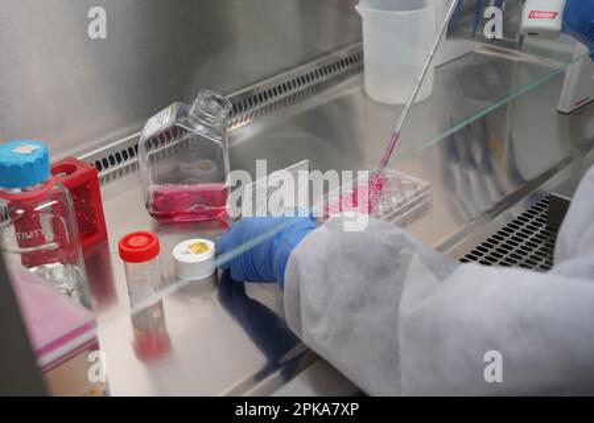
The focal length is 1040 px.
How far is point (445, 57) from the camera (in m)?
1.254
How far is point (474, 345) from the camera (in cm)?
77.7
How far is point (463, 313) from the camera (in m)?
0.778
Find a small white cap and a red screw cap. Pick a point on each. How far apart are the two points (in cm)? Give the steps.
Small white cap: pixel (194, 259), depth ≈ 96.3 cm
Red screw cap: pixel (139, 247), depth ≈ 90.7 cm
Offset in the image plane ≈ 4.5 cm
Depth offset = 96.3 - 90.7 = 5.6 cm
Straight-line distance = √(offset in the image plane² + depth offset²) = √(4.5² + 5.6²) = 7.2 cm
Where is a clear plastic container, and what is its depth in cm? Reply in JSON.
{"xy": [186, 160], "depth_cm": 108.1}
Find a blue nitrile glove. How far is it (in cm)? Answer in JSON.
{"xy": [262, 246], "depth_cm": 91.4}
